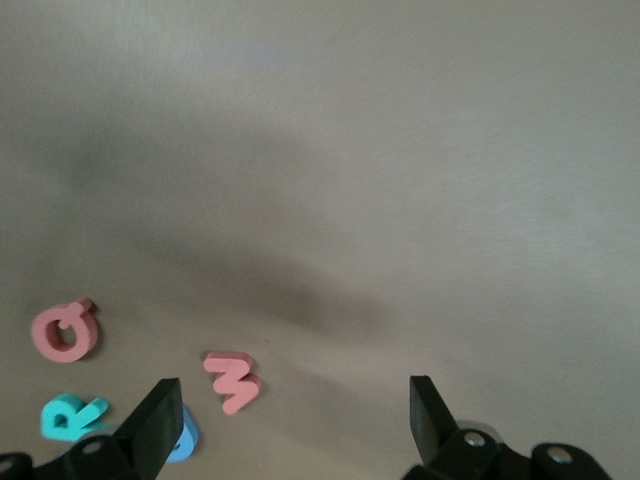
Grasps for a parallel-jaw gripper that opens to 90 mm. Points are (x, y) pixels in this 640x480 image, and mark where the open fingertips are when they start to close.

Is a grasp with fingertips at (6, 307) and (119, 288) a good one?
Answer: No

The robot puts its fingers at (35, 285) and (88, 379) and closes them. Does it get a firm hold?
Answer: Yes

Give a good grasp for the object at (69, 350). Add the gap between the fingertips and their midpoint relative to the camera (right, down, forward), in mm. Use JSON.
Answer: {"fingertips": [[42, 290], [98, 368]], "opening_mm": 53, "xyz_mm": [-141, 50, 215]}

